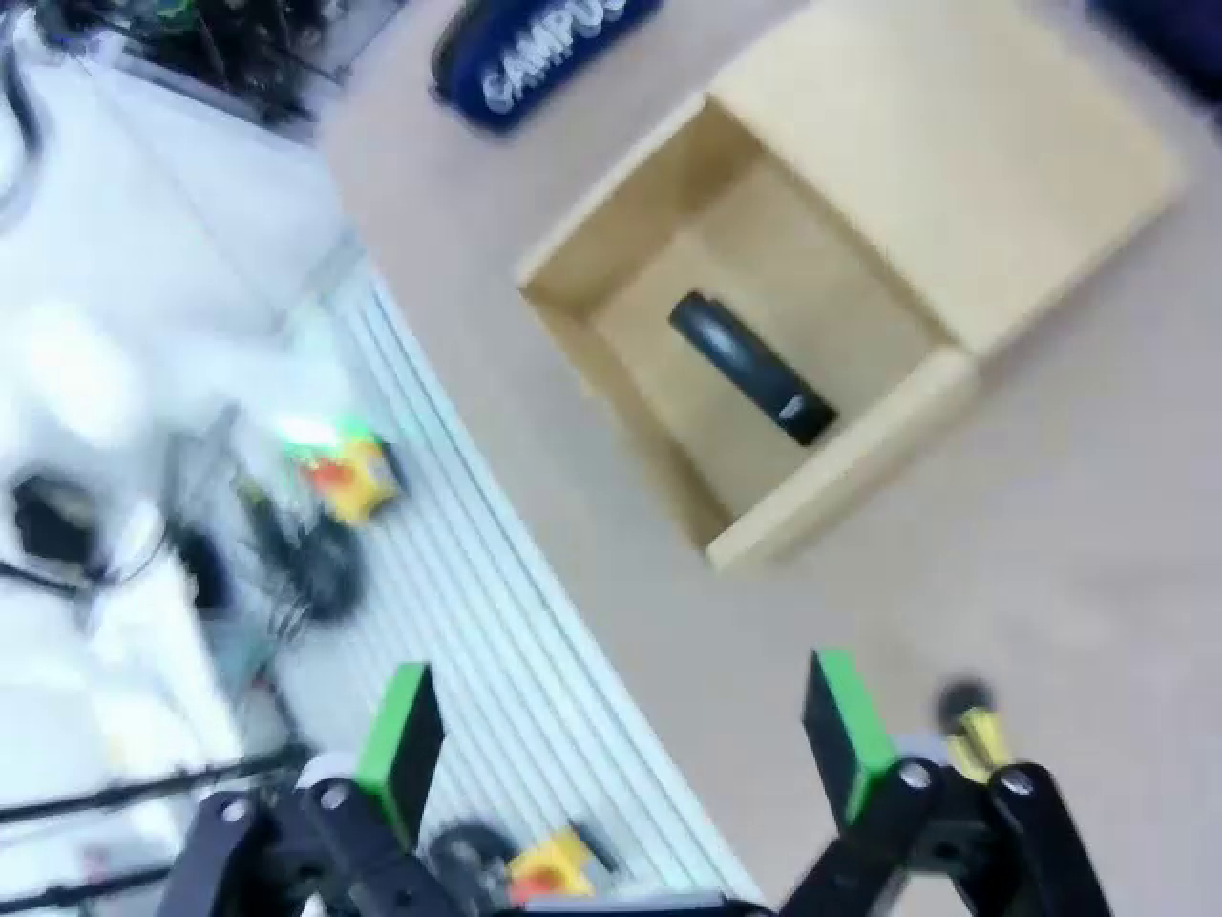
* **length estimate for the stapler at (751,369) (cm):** 12
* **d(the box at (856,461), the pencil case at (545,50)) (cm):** 43
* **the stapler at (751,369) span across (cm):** 3
